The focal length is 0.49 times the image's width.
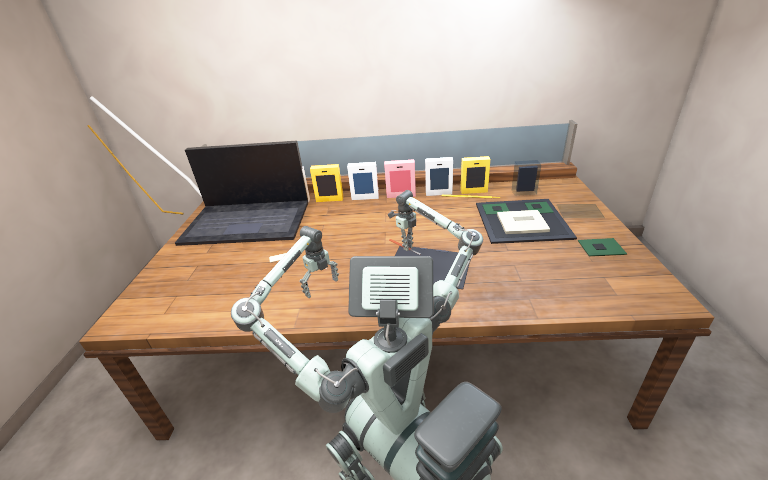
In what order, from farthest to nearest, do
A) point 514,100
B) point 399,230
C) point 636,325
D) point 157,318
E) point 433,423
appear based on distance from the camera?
point 514,100
point 399,230
point 157,318
point 636,325
point 433,423

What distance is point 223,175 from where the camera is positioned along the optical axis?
2.474m

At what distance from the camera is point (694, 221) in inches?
105.57

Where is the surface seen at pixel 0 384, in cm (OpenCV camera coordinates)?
(-208.3, 78.5, 209.8)

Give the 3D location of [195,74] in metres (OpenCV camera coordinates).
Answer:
(-1.308, -1.148, 2.680)

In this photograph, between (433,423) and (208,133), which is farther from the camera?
(208,133)

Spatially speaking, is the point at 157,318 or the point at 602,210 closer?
the point at 157,318

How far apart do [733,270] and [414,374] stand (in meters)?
2.355

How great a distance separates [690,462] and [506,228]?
135.4cm

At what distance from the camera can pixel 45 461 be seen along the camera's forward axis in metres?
2.006

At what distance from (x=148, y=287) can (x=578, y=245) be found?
217.8cm

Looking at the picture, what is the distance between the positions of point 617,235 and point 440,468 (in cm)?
156.9

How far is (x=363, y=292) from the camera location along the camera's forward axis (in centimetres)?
116.7

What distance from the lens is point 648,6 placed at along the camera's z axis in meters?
2.413

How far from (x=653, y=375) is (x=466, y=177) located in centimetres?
141.9

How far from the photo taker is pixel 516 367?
2278 mm

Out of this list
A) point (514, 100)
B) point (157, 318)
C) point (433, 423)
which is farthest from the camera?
point (514, 100)

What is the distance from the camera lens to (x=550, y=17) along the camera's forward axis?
2.455 meters

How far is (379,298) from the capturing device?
1158mm

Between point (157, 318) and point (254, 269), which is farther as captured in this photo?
point (254, 269)

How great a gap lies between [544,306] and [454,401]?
71.0 cm

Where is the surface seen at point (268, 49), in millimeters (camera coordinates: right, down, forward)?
(-773, -1275, 2586)

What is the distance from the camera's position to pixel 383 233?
2196mm
